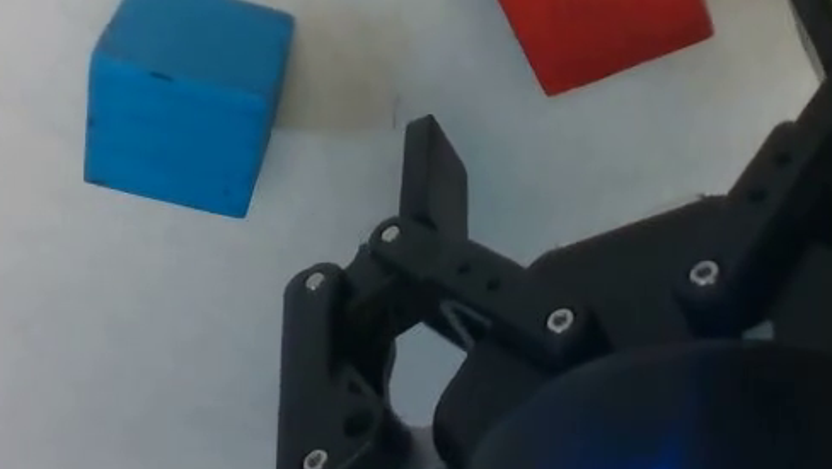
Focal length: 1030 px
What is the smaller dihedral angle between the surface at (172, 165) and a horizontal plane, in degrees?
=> about 1 degree
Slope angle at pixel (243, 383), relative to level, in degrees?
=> about 0 degrees
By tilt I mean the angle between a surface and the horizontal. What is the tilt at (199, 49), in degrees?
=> about 90 degrees
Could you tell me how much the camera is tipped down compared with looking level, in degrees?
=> about 47 degrees
